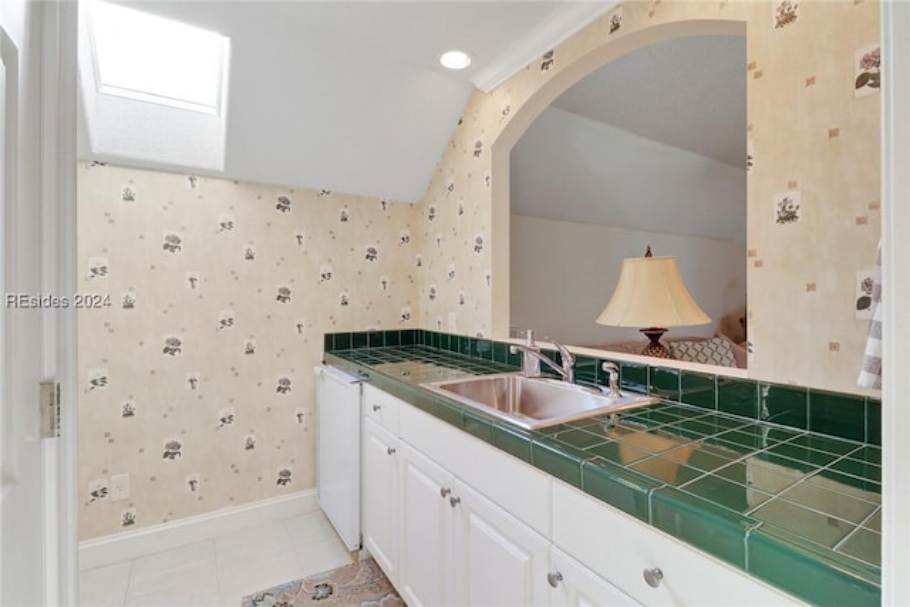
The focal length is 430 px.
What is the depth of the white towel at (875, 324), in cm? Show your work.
Edge pixels: (879, 242), (871, 389)
Actual size ≈ 24.7 cm
Size in pixels = √((879 - 871)² + (389 - 242)²) = 147 px
Distance from the camera = focal length × actual size / size in pixels = 430 × 24.7 / 147 = 72.3 cm
